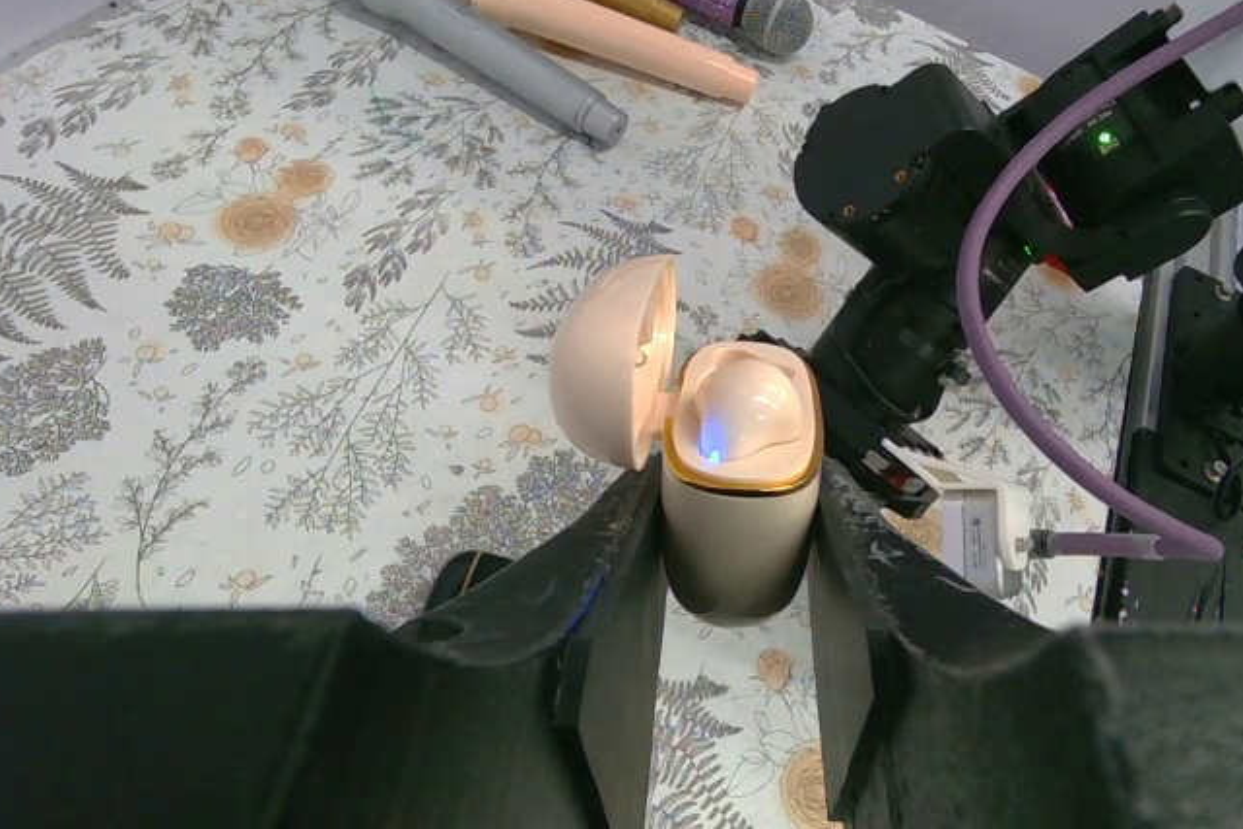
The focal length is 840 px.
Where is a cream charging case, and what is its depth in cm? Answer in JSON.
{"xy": [740, 499], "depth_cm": 10.9}
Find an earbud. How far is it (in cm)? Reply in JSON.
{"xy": [746, 400], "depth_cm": 11.4}
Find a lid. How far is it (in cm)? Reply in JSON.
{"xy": [614, 334], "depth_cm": 11.5}
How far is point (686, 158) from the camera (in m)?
0.584
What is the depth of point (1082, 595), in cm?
46.9
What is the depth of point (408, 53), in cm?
57.3
